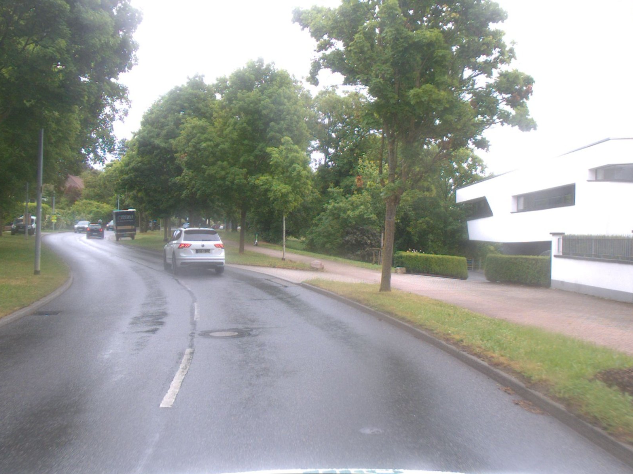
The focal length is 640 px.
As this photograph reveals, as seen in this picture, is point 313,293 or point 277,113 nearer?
point 313,293

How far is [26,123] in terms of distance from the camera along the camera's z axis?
18844 mm

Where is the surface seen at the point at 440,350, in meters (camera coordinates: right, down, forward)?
(1.68, 1.46, 8.67)

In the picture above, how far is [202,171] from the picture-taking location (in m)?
36.4

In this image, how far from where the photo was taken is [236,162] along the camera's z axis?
40.1 metres

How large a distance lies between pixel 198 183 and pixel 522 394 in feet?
99.3

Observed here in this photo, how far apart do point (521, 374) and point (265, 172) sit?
98.3 feet

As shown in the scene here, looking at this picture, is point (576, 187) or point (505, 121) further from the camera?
point (576, 187)

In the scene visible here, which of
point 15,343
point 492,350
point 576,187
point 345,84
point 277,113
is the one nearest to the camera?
point 492,350

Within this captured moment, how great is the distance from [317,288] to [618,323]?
772 centimetres

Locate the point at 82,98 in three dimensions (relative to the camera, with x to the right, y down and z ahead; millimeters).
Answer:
(-6474, -3654, 17662)

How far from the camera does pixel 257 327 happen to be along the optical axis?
10.4 metres

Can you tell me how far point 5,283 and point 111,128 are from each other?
21449mm

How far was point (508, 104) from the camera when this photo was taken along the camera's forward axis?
15.5 meters

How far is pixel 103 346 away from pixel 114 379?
221cm

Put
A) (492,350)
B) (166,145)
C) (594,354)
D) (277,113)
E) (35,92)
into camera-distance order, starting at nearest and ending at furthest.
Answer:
(594,354) → (492,350) → (35,92) → (277,113) → (166,145)

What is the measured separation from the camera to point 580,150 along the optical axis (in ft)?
104

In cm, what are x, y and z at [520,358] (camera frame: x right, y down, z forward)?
(222, 127, 696)

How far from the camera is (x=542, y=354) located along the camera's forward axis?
7.16 m

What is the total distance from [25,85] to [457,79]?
11588 mm

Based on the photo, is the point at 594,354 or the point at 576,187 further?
the point at 576,187

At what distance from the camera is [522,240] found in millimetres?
40070

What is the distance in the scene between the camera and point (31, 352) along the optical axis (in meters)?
8.47
